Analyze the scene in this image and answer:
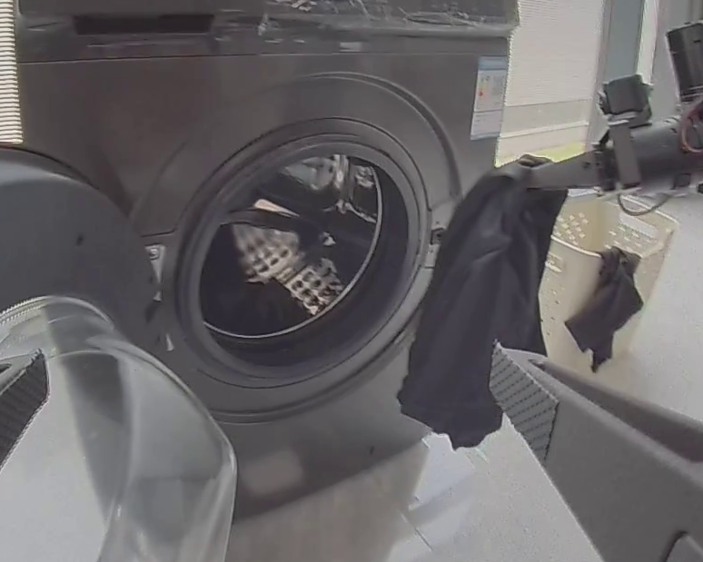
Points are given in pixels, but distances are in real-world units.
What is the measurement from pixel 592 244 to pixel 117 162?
124.9 centimetres

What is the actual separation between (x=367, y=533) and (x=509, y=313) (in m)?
0.55

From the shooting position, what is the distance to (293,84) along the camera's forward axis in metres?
0.43

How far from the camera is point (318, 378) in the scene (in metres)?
0.67

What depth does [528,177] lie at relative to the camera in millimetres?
395

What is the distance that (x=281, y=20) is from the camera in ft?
1.23

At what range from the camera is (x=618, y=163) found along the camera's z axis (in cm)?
34.8

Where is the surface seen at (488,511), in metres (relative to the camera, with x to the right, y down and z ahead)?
(0.243, 0.410, 0.841)

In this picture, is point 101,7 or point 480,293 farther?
point 480,293

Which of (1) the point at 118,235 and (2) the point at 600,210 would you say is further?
(2) the point at 600,210

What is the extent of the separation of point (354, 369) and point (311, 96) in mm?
406

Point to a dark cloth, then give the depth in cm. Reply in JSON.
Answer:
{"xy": [605, 305], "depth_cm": 91.5}

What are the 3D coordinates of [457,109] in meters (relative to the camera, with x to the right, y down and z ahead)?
(0.139, -0.207, 0.570)

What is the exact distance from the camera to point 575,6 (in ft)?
5.46

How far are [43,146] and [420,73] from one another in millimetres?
406

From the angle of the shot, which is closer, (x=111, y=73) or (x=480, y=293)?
(x=111, y=73)

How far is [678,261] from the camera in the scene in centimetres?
167.3

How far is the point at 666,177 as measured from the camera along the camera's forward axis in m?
0.34
